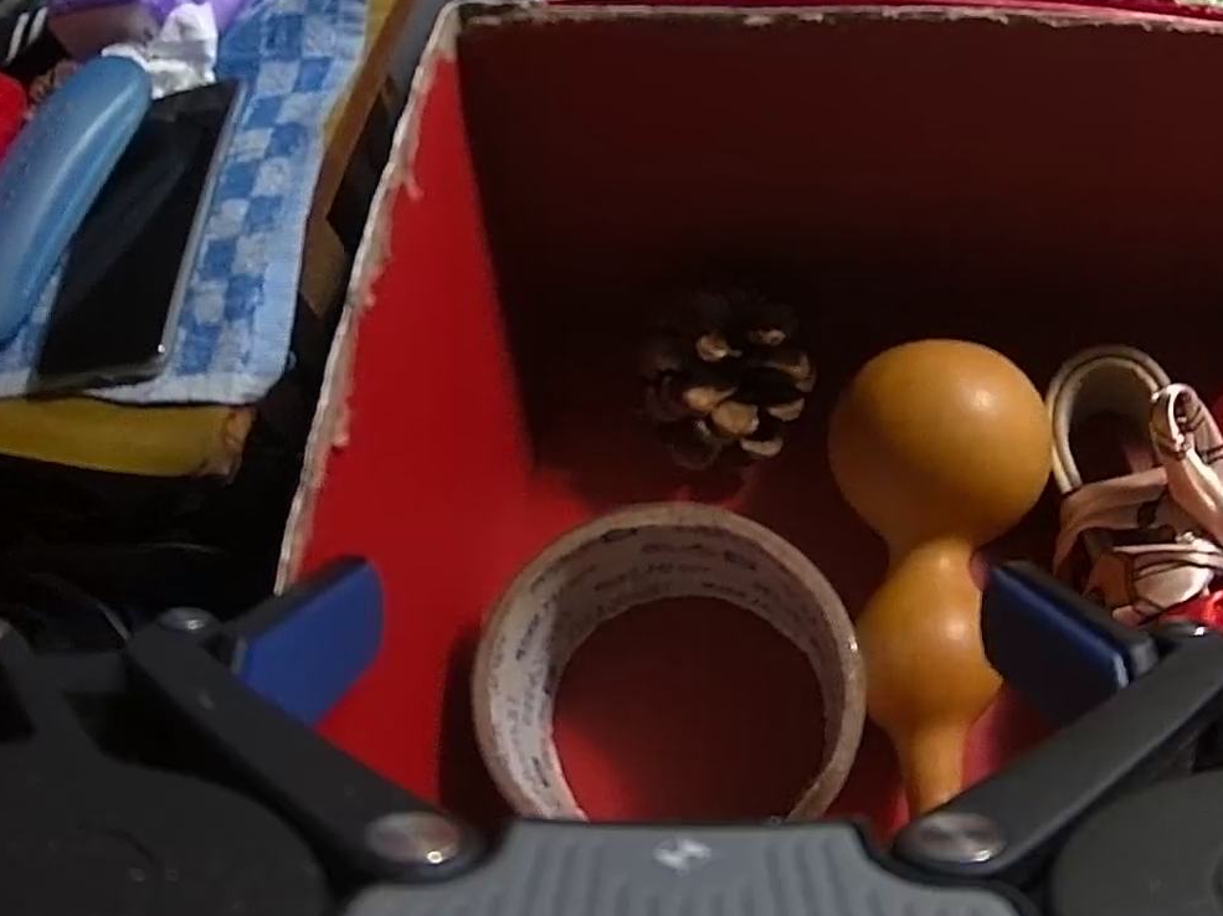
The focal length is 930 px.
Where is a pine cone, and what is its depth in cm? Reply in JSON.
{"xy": [726, 377], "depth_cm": 25.2}
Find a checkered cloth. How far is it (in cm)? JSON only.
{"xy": [292, 42], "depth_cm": 41.9}
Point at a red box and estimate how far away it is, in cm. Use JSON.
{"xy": [1023, 176], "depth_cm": 23.2}
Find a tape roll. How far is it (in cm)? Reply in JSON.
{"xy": [616, 562], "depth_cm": 22.0}
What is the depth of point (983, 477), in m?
0.219
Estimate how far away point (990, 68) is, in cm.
20.3
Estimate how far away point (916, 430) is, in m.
0.222
